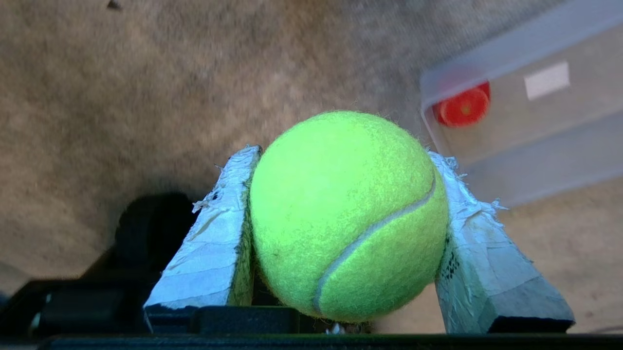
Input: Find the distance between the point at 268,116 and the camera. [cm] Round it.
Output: about 40 centimeters
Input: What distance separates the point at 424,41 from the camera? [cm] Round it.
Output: about 33 centimeters
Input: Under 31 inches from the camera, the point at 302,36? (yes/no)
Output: yes
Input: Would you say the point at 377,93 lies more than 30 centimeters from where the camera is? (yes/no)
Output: yes
